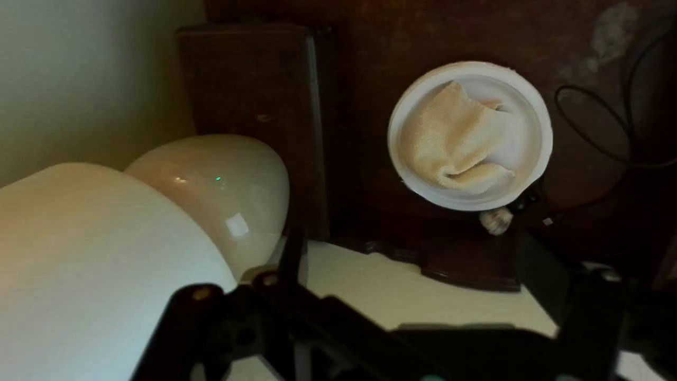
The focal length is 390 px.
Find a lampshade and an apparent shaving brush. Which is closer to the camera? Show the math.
Lampshade: at (95, 275), depth ~ 29.1 cm
Apparent shaving brush: at (496, 219), depth ~ 68.7 cm
Comparison: 29.1 < 68.7
Closer: lampshade
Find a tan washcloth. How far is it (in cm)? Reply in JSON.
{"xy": [460, 140], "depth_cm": 62.0}
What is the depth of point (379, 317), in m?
0.596
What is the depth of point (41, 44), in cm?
57.9
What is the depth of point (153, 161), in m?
0.493
